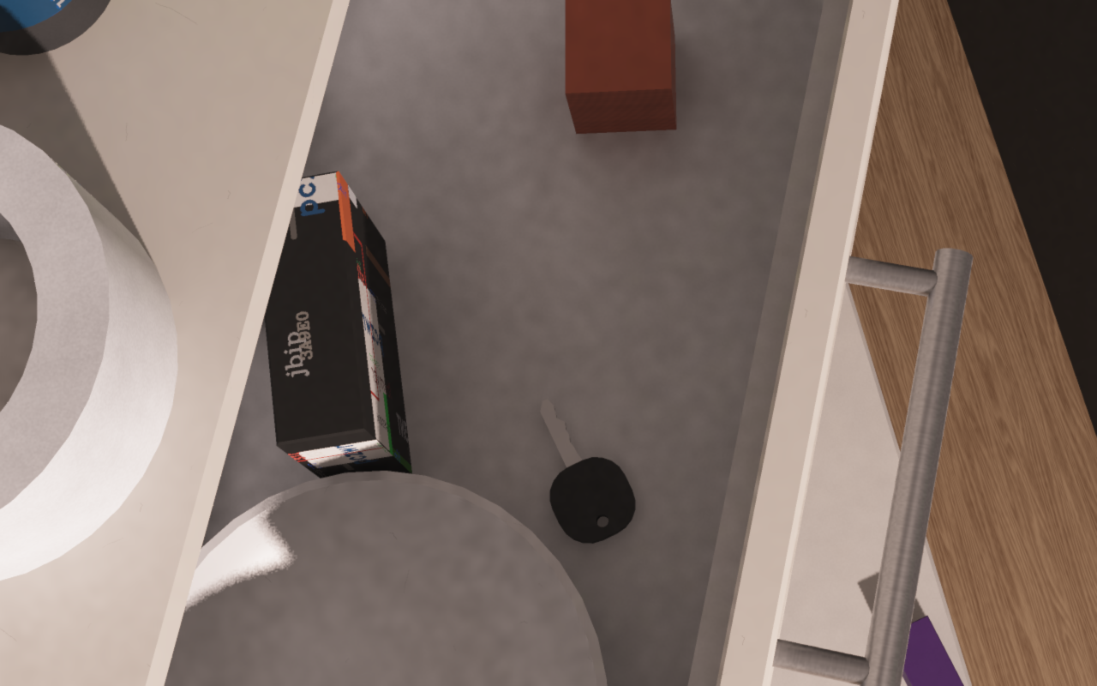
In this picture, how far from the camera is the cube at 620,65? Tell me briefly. Approximately 55.6 centimeters.
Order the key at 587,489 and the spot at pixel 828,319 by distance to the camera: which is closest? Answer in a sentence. The spot at pixel 828,319 is closest.
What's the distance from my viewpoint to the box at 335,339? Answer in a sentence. Its depth is about 50.7 centimeters.
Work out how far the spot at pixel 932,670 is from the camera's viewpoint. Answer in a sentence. The spot at pixel 932,670 sits about 79.4 centimeters away.
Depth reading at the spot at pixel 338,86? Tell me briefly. 60.5 centimeters or so.
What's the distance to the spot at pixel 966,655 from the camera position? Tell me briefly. Around 172.2 centimeters.
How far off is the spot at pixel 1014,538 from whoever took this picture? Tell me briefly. Estimated at 174.6 centimeters.
